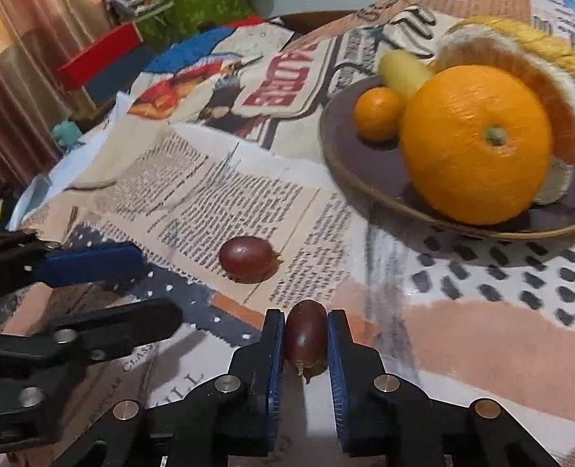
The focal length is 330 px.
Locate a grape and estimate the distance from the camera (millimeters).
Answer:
(305, 341), 112 millimeters

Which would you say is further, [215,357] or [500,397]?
[215,357]

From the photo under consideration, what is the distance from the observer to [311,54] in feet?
0.921

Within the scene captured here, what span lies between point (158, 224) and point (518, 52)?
0.208 m

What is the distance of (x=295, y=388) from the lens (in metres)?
0.116

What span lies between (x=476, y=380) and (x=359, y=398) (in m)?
0.061

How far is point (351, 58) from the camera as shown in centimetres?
28.3

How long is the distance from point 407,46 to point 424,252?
0.887 feet

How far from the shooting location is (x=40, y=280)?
0.402ft

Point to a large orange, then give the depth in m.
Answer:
[476, 150], 0.097 m

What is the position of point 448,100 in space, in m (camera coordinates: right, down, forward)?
(0.057, -0.048, 0.101)

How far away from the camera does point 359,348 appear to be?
0.306ft

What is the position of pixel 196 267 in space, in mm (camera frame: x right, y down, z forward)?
(-47, 17, 166)

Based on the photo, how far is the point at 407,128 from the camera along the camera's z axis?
119mm

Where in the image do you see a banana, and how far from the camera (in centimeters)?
[404,72], 18.7 centimeters

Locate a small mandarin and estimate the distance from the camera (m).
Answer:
(377,113), 0.176 m

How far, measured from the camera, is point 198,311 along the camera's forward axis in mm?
148

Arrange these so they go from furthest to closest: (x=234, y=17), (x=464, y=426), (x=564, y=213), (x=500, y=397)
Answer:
(x=234, y=17) > (x=564, y=213) > (x=500, y=397) > (x=464, y=426)

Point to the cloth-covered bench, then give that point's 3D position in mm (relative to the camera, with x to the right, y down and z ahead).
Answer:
[497,335], at (83, 40, 107)

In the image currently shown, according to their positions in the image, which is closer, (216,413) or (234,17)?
(216,413)

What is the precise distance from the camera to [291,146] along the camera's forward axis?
0.681 ft

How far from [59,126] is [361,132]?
5.481ft
